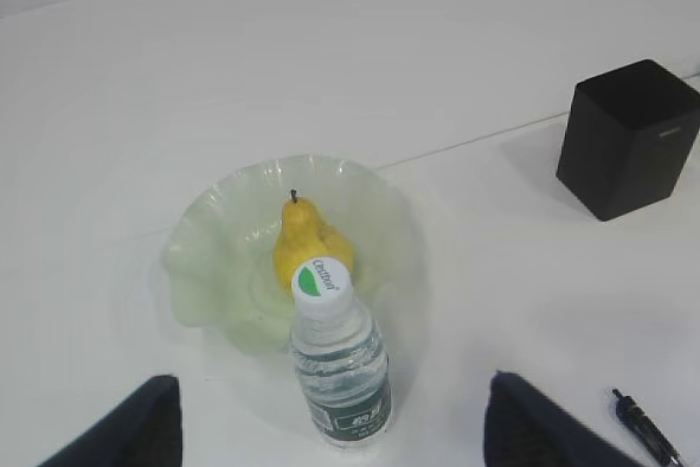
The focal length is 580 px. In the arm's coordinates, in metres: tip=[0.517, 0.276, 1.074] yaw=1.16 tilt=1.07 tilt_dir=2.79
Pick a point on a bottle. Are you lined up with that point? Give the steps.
Bottle: at (338, 346)
Going straight down, the gripper lands: below the picture
Gap right in the picture ≈ -0.012 m
Gap up in the picture ≈ 0.122 m
Picture right, in the arm's axes = (cos(yaw), sin(yaw)) = (cos(1.16), sin(1.16)) = (0.399, 0.917)
Picture up, in the arm's axes = (-sin(yaw), cos(yaw)) = (-0.917, 0.399)
Move = gap right × picture right + gap up × picture up = -0.012 × (0.399, 0.917) + 0.122 × (-0.917, 0.399) = (-0.117, 0.038) m
Target = tip + move = (0.517, 0.276) + (-0.117, 0.038) = (0.400, 0.314) m
Distance to move = √((-0.117)² + 0.038²) = 0.123 m
Lined up (within 0.02 m)? 0.123 ≥ 0.02, so no
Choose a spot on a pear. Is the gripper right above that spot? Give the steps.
Pear: at (309, 237)
Going straight down, the gripper lands: below the picture
Gap right in the picture ≈ -0.039 m
Gap up in the picture ≈ 0.268 m
Picture right, in the arm's axes = (cos(yaw), sin(yaw)) = (cos(1.16), sin(1.16)) = (0.399, 0.917)
Picture up, in the arm's axes = (-sin(yaw), cos(yaw)) = (-0.917, 0.399)
Move = gap right × picture right + gap up × picture up = -0.039 × (0.399, 0.917) + 0.268 × (-0.917, 0.399) = (-0.261, 0.071) m
Target = tip + move = (0.517, 0.276) + (-0.261, 0.071) = (0.256, 0.347) m
Distance to move = √((-0.261)² + 0.071²) = 0.270 m
Lined up (within 0.02 m)? 0.270 ≥ 0.02, so no
